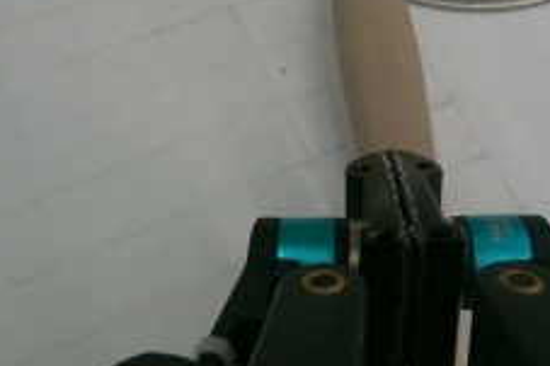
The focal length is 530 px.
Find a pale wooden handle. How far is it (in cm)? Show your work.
Pixel: (374, 39)
Edges: (340, 57), (414, 44)
Size in the image = sqrt((414 - 340)**2 + (57 - 44)**2) = 75 px
True size ~ 2.1 cm
Distance from the camera = focal length * true size / size in the image = 530 * 2.1 / 75 = 14.8 cm
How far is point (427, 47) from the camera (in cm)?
16.7
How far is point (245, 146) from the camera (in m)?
0.148
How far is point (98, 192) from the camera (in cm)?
13.9
